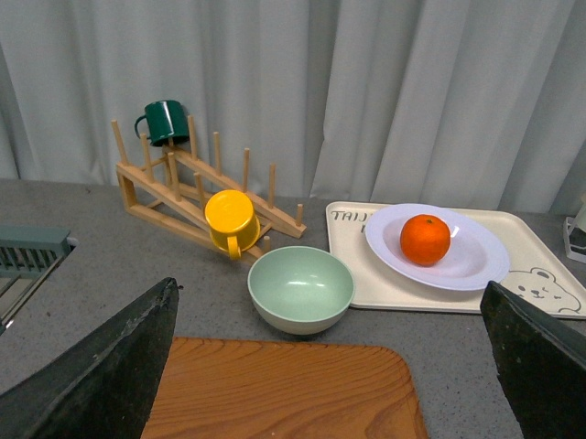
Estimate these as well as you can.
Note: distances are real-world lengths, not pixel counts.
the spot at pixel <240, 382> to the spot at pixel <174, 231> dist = 32.0 centimeters
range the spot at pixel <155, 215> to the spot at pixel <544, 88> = 73.3 centimeters
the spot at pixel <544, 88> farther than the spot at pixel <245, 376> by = 25.8 centimeters
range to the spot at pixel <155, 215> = 64.4 centimeters
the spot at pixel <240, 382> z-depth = 38.7 centimeters
